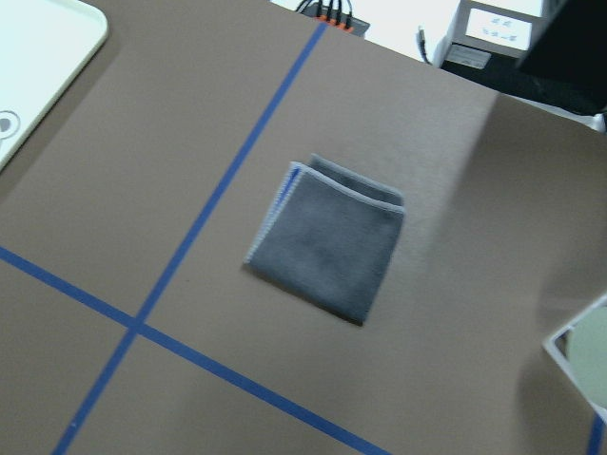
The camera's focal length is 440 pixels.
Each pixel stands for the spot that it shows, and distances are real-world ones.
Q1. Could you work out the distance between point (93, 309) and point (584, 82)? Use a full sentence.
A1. The segment joining point (93, 309) and point (584, 82) has a length of 55.3 cm.

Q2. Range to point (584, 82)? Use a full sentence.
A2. The z-distance from the camera to point (584, 82) is 47.4 cm.

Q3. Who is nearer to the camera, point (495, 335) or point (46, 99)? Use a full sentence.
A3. Of point (46, 99) and point (495, 335), the one nearer the lens is point (495, 335).

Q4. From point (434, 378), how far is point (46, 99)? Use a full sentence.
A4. The direct distance between point (434, 378) and point (46, 99) works out to 49.0 cm.

